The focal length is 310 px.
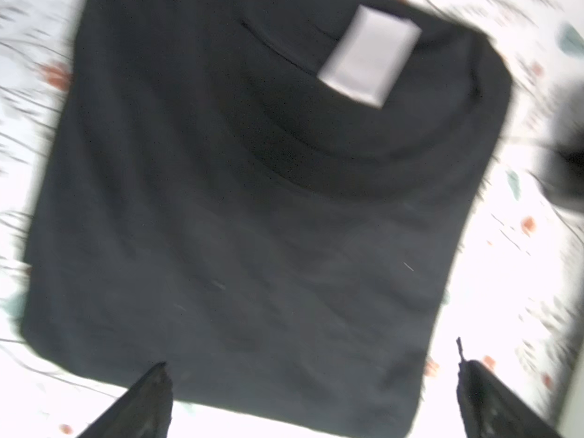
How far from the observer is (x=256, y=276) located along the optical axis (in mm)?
174

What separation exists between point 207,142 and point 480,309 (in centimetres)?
19.6

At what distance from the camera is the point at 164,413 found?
0.314ft

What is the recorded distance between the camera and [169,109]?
0.165 meters

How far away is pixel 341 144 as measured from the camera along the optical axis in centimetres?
16.9

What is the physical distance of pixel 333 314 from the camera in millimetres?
178

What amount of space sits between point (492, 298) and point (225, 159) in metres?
0.189

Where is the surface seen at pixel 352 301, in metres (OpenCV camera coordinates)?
(0.035, 0.043, 0.179)

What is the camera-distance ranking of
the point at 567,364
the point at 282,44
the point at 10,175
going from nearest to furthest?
the point at 282,44, the point at 10,175, the point at 567,364

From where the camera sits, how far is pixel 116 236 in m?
0.170

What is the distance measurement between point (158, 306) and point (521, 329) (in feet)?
0.751

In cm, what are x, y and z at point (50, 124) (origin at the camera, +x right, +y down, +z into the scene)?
(-13.5, -5.0, 18.5)

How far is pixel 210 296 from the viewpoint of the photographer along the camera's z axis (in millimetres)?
174

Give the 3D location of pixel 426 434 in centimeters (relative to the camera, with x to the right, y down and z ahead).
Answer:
(8.9, 13.1, 20.7)

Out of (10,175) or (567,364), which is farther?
(567,364)

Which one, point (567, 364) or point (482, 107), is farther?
point (567, 364)

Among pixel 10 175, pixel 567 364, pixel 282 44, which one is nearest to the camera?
pixel 282 44

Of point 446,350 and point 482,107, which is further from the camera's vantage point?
point 446,350

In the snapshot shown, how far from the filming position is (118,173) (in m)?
0.167

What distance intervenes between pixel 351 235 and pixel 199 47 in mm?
123

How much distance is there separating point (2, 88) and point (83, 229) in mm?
90

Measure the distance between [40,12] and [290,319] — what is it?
21.1cm

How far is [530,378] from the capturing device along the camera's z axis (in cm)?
20.8
